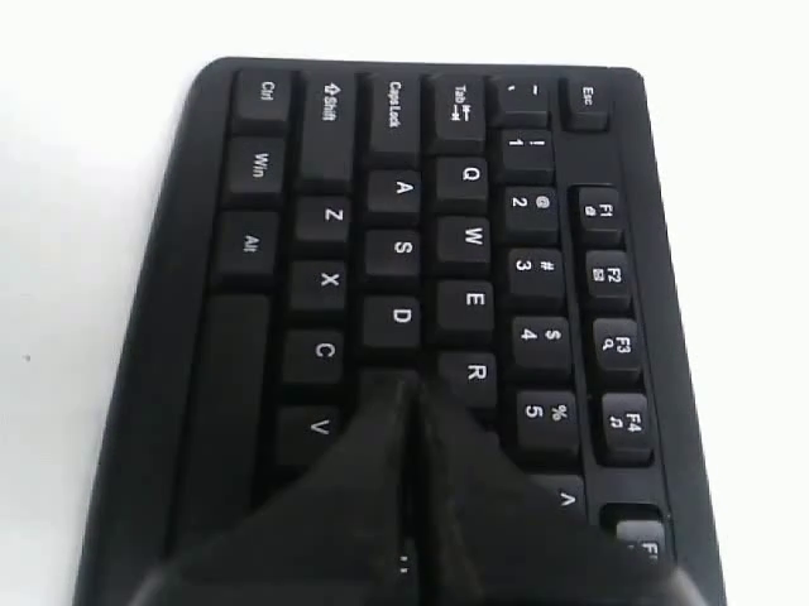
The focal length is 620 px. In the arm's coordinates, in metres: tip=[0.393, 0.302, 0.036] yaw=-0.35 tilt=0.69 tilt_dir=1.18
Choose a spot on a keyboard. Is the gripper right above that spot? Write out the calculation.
Keyboard: pixel (453, 224)
Going straight down, the gripper lands at: (403, 459)
Gap right in the image ≈ 0.013 m
Gap up in the image ≈ 0.061 m
Image right, in the arm's axes = (cos(yaw), sin(yaw)) = (cos(-0.35), sin(-0.35)) = (0.939, -0.343)
Image up, in the arm's axes = (-sin(yaw), cos(yaw)) = (0.343, 0.939)
Move = gap right × image right + gap up × image up = 0.013 × (0.939, -0.343) + 0.061 × (0.343, 0.939) = (0.033, 0.053) m
Target = tip + move = (0.393, 0.302) + (0.033, 0.053) = (0.426, 0.355) m
Distance to move = √(0.033² + 0.053²) = 0.062 m
Lined up (within 0.02 m)? 0.062 ≥ 0.02, so no
